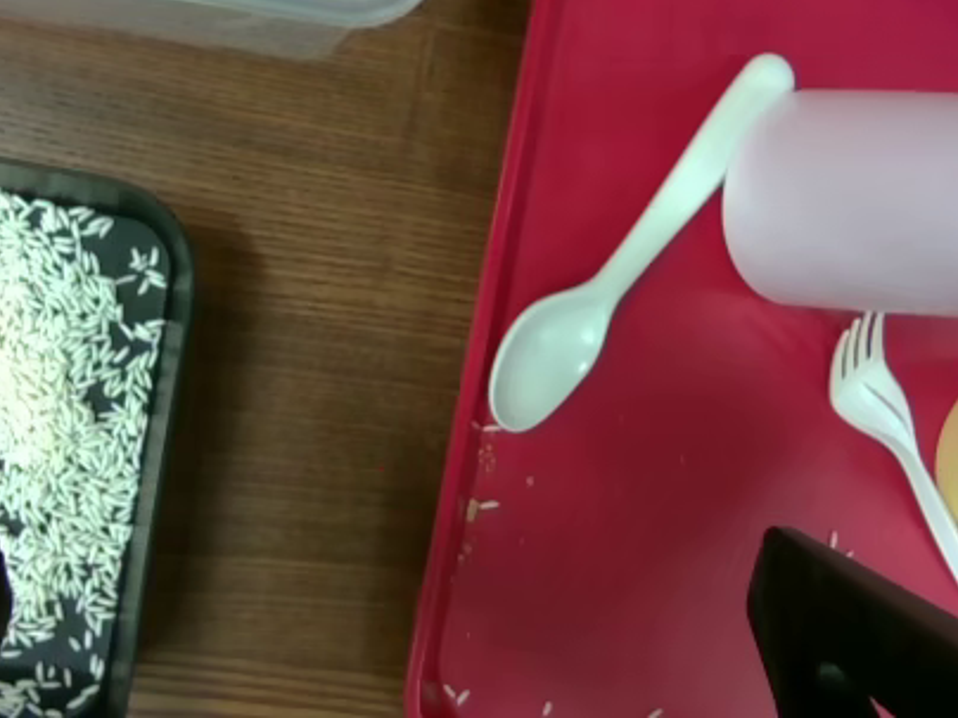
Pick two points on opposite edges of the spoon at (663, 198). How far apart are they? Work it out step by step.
True span ≈ 15.7 cm
Edges: (496, 420), (770, 56)
Span in pixels = √((770 − 496)² + (420 − 56)²) = 456 px
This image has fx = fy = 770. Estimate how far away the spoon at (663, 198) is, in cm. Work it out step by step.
Depth = focal length × true span / span in pixels = 770 × 15.7 / 456 = 26.5 cm
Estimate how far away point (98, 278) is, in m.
0.236
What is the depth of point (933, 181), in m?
0.200
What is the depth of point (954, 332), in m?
0.298
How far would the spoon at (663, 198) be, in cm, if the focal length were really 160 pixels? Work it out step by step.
Depth = focal length × true span / span in pixels = 160 × 15.7 / 456 = 5.5 cm
